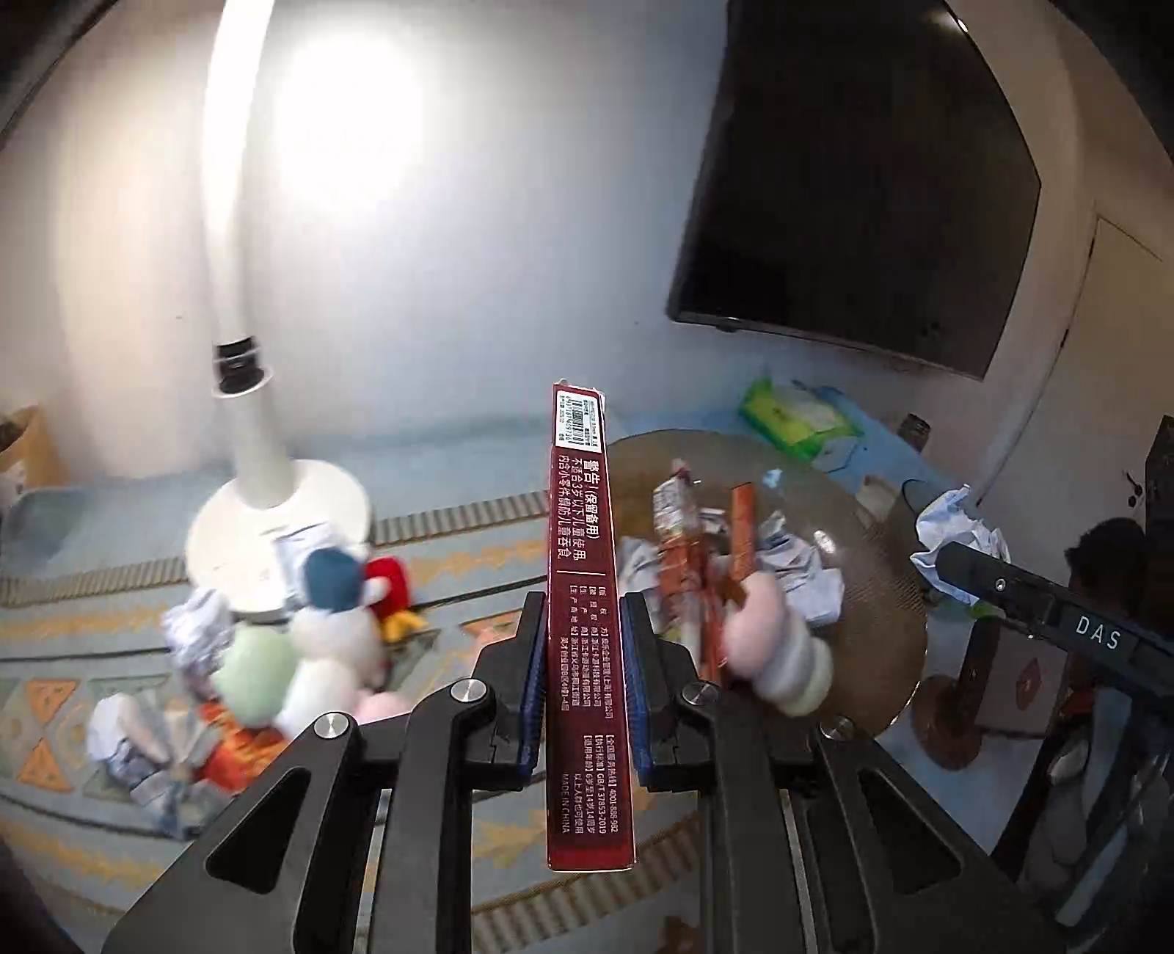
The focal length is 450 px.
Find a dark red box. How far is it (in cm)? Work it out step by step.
Pixel: (584, 624)
Edge pixels: (547, 629), (620, 625)
Span in the image = √((620 - 547)² + (629 - 625)²) = 73 px
Real span ≈ 1.7 cm
Distance from the camera = focal length · real span / span in the image = 450 · 1.7 / 73 = 10.5 cm
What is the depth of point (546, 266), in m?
0.357
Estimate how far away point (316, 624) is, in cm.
20.0
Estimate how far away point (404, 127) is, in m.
0.229
